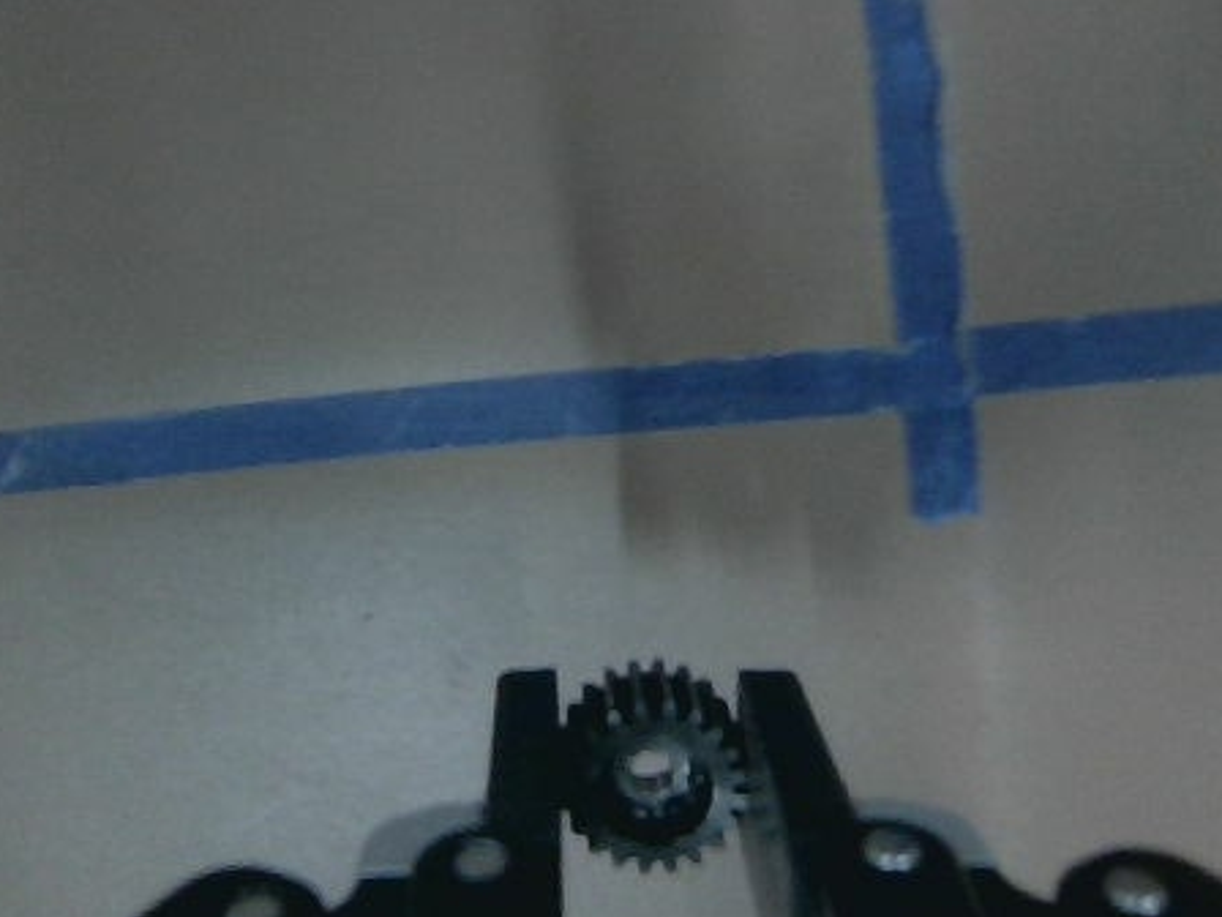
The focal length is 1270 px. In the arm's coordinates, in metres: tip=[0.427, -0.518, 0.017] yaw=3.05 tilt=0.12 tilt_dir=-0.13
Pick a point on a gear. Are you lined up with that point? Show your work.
Gear: at (656, 765)
Where the gripper would land: (647, 751)
Gap right in the picture ~ 0.001 m
Gap up in the picture ~ -0.006 m
Picture right, in the arm's axes = (cos(yaw), sin(yaw)) = (cos(3.05), sin(3.05)) = (-0.996, 0.091)
Picture up, in the arm's axes = (-sin(yaw), cos(yaw)) = (-0.091, -0.996)
Move = gap right * picture right + gap up * picture up = 0.001 * (-0.996, 0.091) + (-0.006) * (-0.091, -0.996) = (0.000, 0.006) m
Goal = tip + move = (0.427, -0.518) + (0.000, 0.006) = (0.427, -0.512) m
Distance to move = sqrt(0.000**2 + 0.006**2) = 0.006 m
Lined up (within 0.02 m)? 0.006 < 0.02, so yes
